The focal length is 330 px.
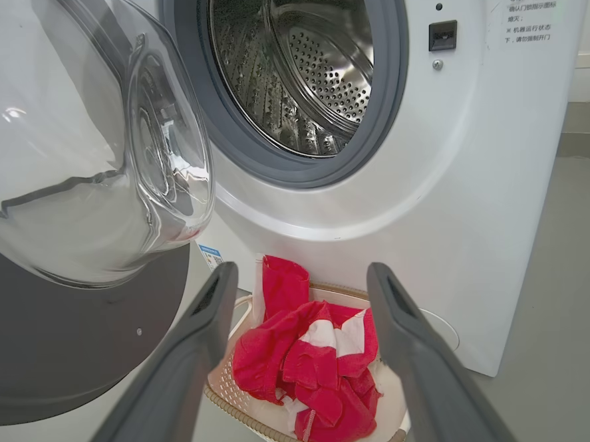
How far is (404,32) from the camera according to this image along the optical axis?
0.987ft

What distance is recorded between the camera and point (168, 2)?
0.42 metres

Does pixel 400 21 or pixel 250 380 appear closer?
pixel 400 21

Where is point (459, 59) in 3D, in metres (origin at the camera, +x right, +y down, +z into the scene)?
(0.139, -0.136, 0.287)

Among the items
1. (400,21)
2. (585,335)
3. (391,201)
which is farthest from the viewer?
(585,335)

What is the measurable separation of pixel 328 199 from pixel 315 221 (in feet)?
0.15

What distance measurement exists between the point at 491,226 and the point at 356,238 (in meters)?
0.16

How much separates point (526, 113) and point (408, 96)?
0.338 feet

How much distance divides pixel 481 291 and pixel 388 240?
0.12 meters

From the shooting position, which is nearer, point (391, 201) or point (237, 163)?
point (391, 201)

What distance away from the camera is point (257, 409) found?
0.48 metres

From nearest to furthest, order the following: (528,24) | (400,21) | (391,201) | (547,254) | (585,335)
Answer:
(528,24) < (400,21) < (391,201) < (585,335) < (547,254)

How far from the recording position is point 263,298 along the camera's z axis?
0.53 meters

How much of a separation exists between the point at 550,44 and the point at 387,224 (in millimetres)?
221

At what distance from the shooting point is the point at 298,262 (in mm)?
545

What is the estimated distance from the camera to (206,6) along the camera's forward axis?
1.570 feet

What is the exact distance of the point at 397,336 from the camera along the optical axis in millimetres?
79

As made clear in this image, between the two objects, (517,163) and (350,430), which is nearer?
(517,163)

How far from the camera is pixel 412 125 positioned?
0.34 metres

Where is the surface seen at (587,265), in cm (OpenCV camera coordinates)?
(55.6, 8.4, 61.1)

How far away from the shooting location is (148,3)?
1.423 feet

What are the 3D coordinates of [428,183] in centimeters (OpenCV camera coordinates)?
(13.9, -3.9, 35.0)

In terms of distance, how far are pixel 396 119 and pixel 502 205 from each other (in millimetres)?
133
